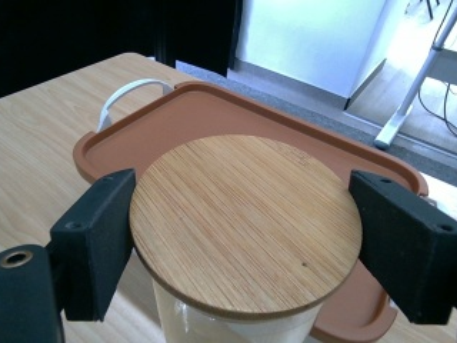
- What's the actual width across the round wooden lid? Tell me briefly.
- 5.5 centimeters
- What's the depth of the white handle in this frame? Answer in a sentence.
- It's roughly 30.4 centimeters from the lens.
